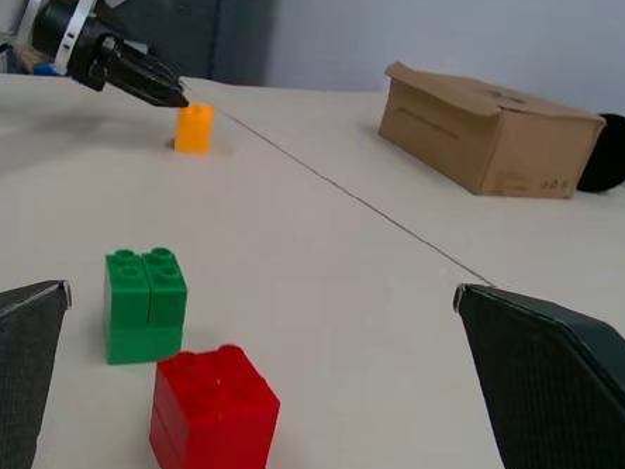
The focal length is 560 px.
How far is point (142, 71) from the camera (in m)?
0.463
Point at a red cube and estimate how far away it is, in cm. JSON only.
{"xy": [211, 420], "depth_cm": 16.3}
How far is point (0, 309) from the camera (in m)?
0.075
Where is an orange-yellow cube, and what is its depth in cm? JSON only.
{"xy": [196, 128], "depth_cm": 49.1}
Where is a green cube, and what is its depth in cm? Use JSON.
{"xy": [145, 304], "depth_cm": 22.4}
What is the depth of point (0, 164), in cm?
41.1
